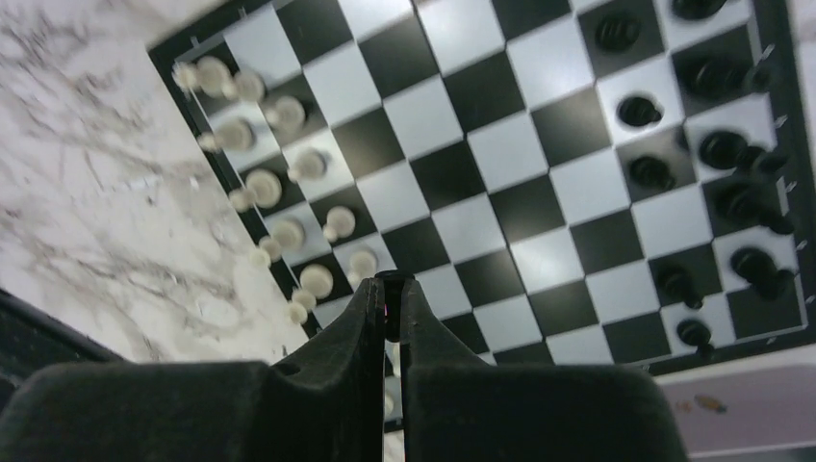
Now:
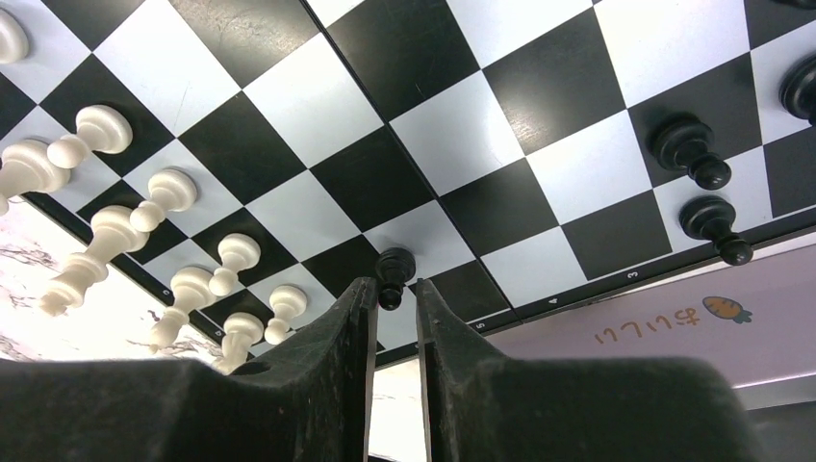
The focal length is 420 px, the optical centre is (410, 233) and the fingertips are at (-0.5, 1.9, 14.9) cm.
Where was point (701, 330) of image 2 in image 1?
[694, 415]
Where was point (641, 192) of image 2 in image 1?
[652, 310]
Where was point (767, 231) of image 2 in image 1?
[733, 351]
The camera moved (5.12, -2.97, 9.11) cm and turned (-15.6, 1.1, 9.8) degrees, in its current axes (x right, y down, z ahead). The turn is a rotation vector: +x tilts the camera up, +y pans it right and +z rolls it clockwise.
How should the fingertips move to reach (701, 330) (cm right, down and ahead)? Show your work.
Match in image 1: (694, 415)
Lens distortion: small
Without the rotation = (694, 415) rotated by (15.6, -1.1, -9.8) degrees = (681, 245)
Disparity in y = 245 - 330 = -85 px
Pixels from centre = 245 - 233 = 12 px
Depth = (focal length * move down - pixels from centre * move ahead) / disparity = (420 * (-2.97) - 12 * 9.11) / (-85) = (-1247.4 - 109.32) / (-85) = -1356.72 / (-85) = 16.0 cm
Right of the camera ~ 11.3 cm
Down from the camera ~ 3.8 cm
Offset = (right, down, depth) - fingertips = (11.3, 3.8, 16.0) - (-0.5, 1.9, 14.9) = (11.8, 1.9, 1.1) cm
Between the fingers? no
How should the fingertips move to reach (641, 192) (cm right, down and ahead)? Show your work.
Match in image 1: (652, 310)
Lens distortion: small
Without the rotation = (652, 310) rotated by (15.6, -1.1, -9.8) degrees = (641, 154)
Disparity in y = 154 - 192 = -38 px
Pixels from centre = 154 - 233 = -79 px
Depth = (focal length * move down - pixels from centre * move ahead) / disparity = (420 * (-2.97) - (-79) * 9.11) / (-38) = (-1247.4 - (-719.69)) / (-38) = -527.71 / (-38) = 13.9 cm
Right of the camera = (x - centre x) * depth / focal length = (641 - 410) * 13.9 / 420 = 7.6 cm
Down from the camera = (y - centre y) * depth / focal length = (192 - 233) * 13.9 / 420 = -1.4 cm
Offset = (right, down, depth) - fingertips = (7.6, -1.4, 13.9) - (-0.5, 1.9, 14.9) = (8.1, -3.3, -1.0) cm
Between the fingers? no
